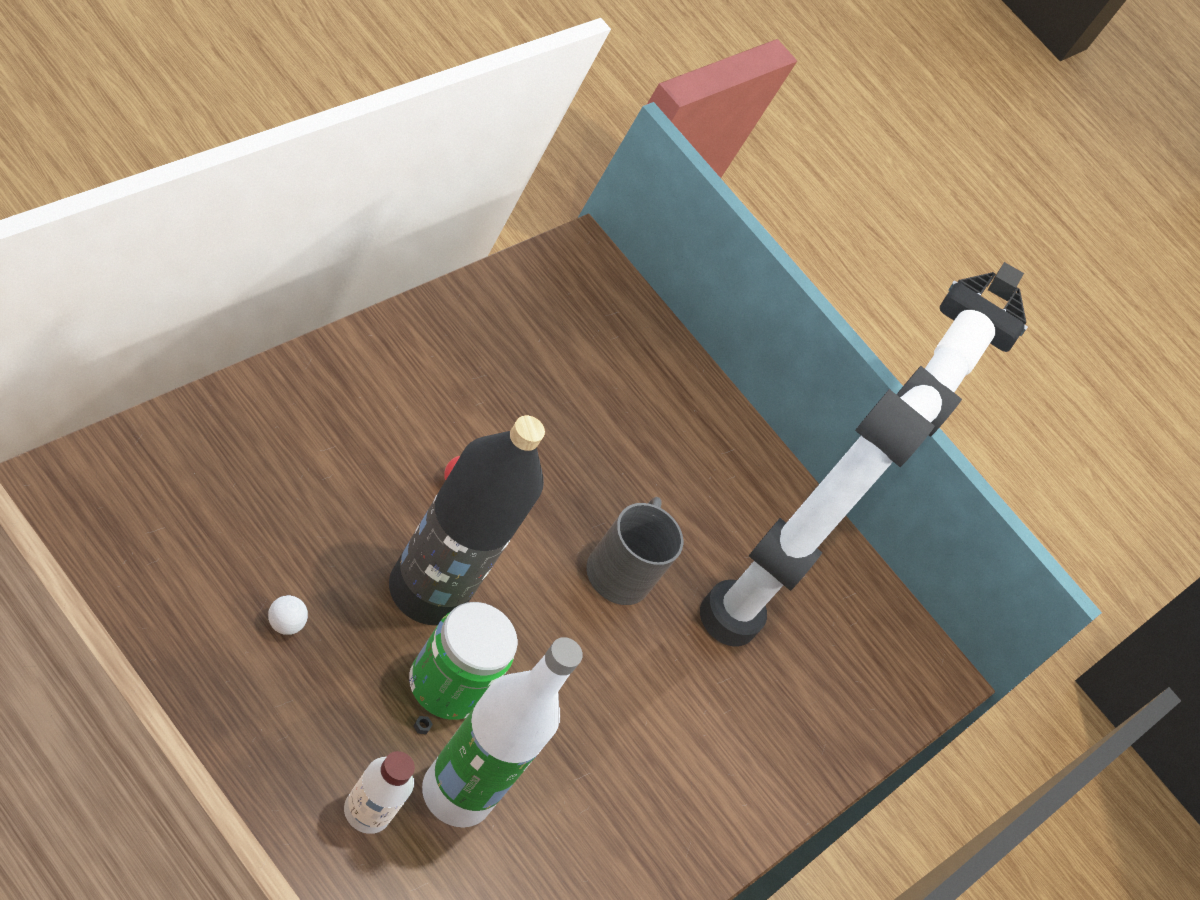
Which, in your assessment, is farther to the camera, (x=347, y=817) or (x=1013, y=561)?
(x=1013, y=561)

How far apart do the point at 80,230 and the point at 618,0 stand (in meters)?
2.520

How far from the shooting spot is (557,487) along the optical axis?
7.477ft

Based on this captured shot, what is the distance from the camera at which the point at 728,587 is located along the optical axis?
88.51 inches

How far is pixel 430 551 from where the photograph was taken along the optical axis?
2.019 m

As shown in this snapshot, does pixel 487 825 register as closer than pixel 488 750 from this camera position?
No

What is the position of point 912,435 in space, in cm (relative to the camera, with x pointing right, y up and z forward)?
(31.3, 1.5, 198.9)

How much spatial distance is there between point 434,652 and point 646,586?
0.996 feet

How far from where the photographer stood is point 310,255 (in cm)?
238.3

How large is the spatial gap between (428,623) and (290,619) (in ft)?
0.542

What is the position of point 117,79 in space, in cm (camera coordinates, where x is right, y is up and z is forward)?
(-88.3, 67.8, 362.9)

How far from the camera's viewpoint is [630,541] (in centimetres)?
225.3

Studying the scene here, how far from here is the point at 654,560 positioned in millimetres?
2243

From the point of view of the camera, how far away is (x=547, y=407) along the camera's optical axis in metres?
2.341

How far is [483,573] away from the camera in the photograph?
2043 millimetres

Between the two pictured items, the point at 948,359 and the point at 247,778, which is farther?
the point at 948,359

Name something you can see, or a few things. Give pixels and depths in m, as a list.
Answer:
- bottle (469, 522): 1.958 m

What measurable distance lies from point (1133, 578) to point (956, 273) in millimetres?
766
